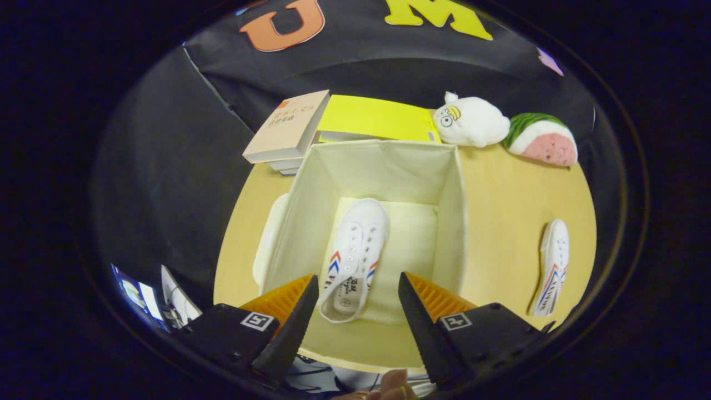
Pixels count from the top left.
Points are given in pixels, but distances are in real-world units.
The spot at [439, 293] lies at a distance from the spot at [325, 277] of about 21.9 centimetres.
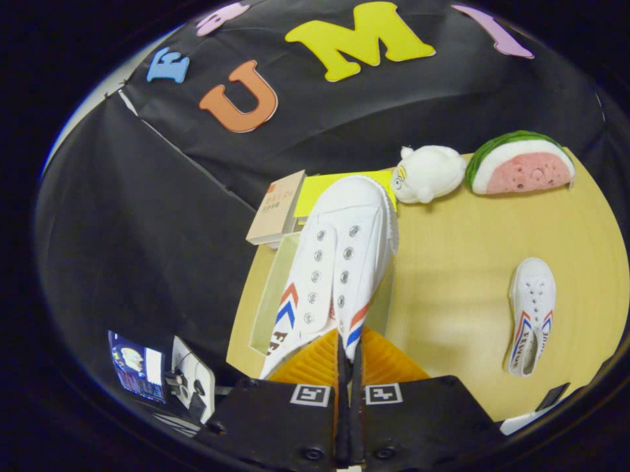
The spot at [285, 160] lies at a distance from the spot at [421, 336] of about 80.5 centimetres.
